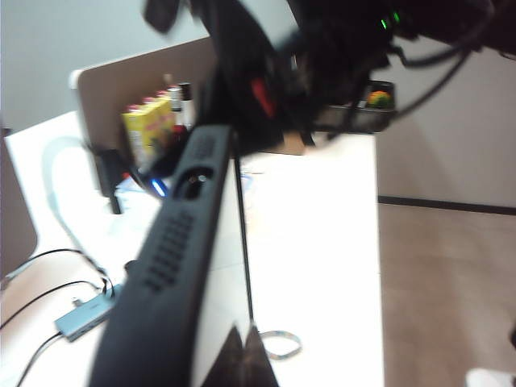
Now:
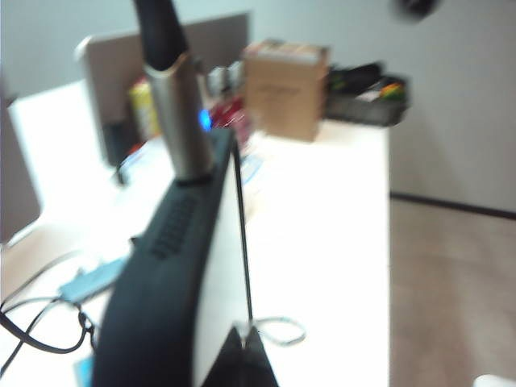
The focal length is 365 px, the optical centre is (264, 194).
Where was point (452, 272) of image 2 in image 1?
[450, 271]
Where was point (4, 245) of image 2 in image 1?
[5, 279]
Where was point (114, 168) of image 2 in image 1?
[109, 194]
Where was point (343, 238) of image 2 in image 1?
[337, 248]
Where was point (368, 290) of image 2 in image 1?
[364, 299]
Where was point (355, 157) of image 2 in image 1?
[345, 166]
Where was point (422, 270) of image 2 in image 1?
[421, 271]
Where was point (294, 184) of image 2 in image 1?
[287, 197]
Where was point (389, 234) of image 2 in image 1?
[386, 237]
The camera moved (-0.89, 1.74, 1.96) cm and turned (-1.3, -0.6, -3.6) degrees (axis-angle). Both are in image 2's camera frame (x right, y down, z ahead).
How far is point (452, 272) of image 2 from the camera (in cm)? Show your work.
Same point in image 1: (450, 271)
Lens distortion: small
Corrected for the turn = (450, 271) rotated by (1.3, 0.6, 3.6) degrees = (449, 274)
Disparity in x = 449 - 452 = -3 px, too small to triangulate
Depth by eye ~ 191.4 cm
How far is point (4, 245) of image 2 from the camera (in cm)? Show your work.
Same point in image 1: (5, 279)
Lens distortion: small
Corrected for the turn = (5, 279) rotated by (1.3, 0.6, 3.6) degrees = (7, 254)
Disparity in y = 254 - 245 = 9 px, too small to triangulate
Depth by eye ~ 70.2 cm
